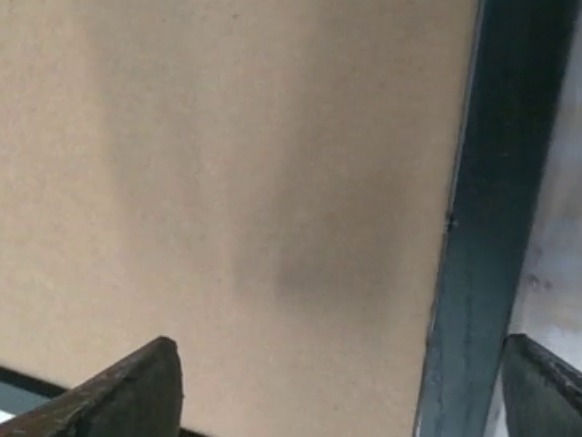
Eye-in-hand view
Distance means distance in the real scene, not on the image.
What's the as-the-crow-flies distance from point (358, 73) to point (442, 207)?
About 32 millimetres

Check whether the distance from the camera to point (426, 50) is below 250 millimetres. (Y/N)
Y

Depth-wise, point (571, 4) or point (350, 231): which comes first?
Point (571, 4)

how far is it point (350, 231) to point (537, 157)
About 43 millimetres

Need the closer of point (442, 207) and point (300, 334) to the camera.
Point (442, 207)

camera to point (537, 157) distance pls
About 127 millimetres

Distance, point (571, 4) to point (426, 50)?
About 26 millimetres

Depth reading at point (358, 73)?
About 133 millimetres

